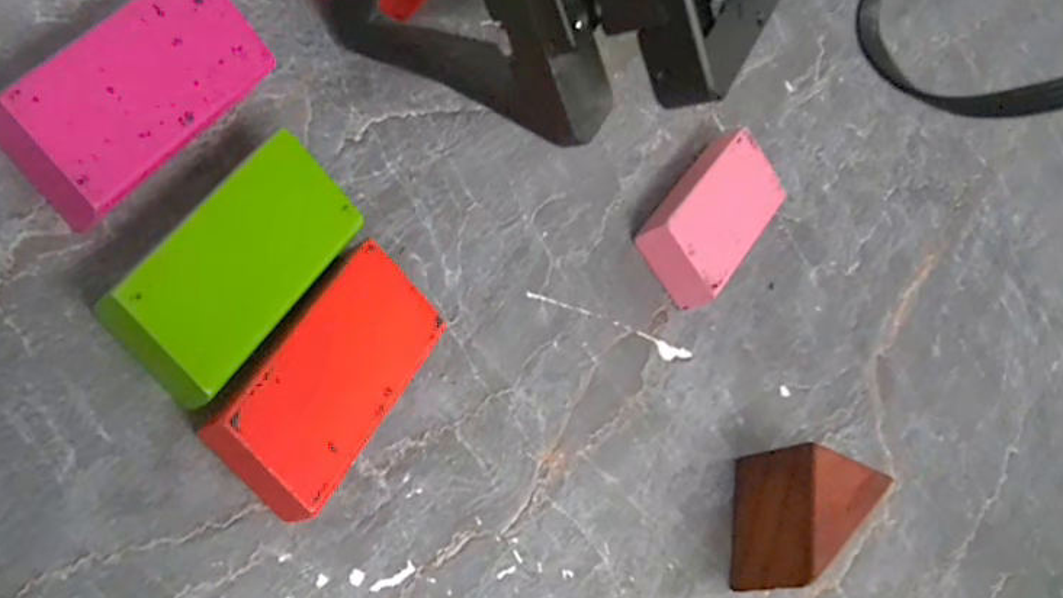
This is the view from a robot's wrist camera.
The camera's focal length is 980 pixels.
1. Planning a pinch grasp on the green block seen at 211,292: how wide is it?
0.029 m
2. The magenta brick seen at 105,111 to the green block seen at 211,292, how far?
0.042 m
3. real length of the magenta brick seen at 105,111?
0.061 m
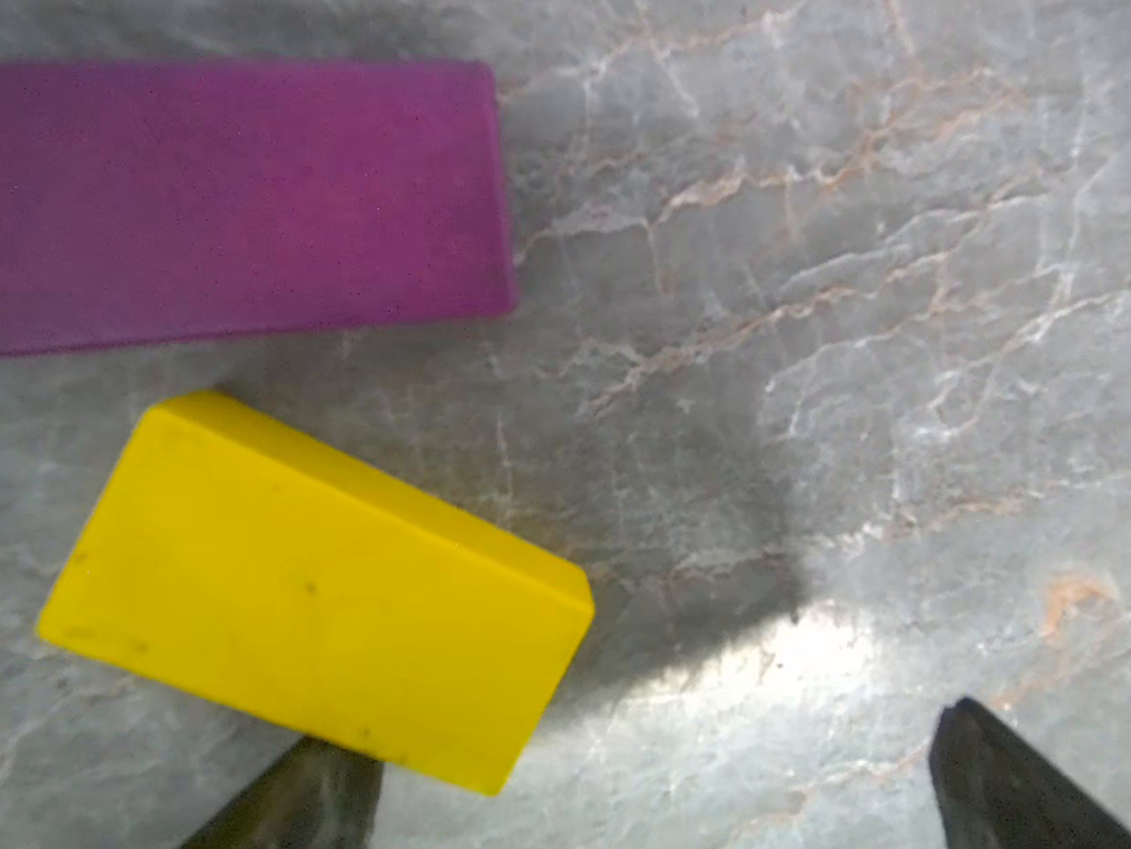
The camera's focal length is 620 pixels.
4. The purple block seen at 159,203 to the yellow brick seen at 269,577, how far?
0.043 m
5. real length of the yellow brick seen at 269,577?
0.059 m
